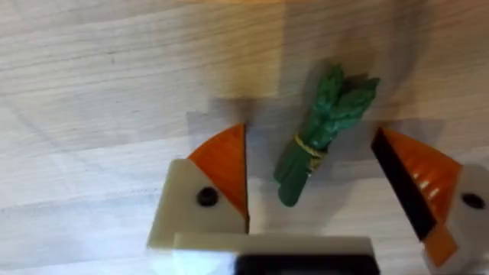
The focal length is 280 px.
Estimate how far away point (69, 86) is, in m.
0.171
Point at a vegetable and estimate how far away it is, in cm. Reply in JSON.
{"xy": [321, 134], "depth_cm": 16.9}
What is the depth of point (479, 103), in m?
0.175
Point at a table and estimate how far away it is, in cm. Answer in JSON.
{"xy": [114, 92], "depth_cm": 17.3}
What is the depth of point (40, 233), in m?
0.245
